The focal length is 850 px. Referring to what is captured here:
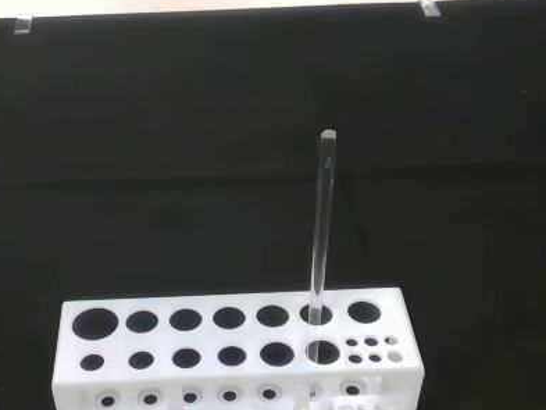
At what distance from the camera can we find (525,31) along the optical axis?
1.043m

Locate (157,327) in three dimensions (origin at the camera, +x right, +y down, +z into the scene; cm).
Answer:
(-7.4, 7.9, 54.1)

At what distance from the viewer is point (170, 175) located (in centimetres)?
81.3

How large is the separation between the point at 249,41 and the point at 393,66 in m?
0.173

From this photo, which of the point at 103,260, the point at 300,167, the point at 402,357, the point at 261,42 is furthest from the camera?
the point at 261,42

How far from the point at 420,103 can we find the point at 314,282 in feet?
1.475

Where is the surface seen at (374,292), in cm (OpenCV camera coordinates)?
(6.7, 5.9, 57.2)

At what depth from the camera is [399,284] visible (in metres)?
0.709

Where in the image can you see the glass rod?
[318, 231]

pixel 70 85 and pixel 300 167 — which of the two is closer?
pixel 300 167

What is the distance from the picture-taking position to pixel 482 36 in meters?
1.032

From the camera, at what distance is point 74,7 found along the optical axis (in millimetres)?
2577

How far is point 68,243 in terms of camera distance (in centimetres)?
73.3

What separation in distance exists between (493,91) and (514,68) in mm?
54

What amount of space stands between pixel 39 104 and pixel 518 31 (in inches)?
22.31

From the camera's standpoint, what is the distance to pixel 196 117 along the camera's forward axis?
2.921 feet

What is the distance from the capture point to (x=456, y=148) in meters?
0.859

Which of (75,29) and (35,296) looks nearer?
(35,296)
